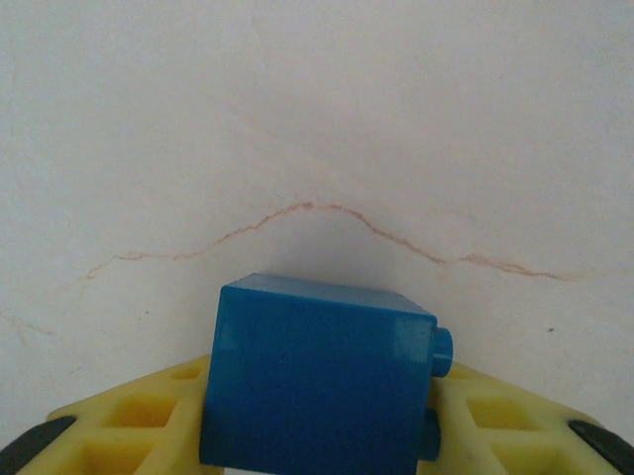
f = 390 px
Taking depth into account, what's the distance between pixel <461, 43> and pixel <594, 374>? Reply in plain English.
Answer:
Roughly 3.6 inches in a straight line.
Taking depth into account, what's the distance between pixel <524, 353> and pixel <433, 355>? Reply in plain English.
Answer:
Roughly 1.5 inches in a straight line.
Taking depth into account, what's the distance between pixel <407, 437> and pixel <621, 265>? Reply in plain English.
Answer:
Roughly 2.9 inches in a straight line.
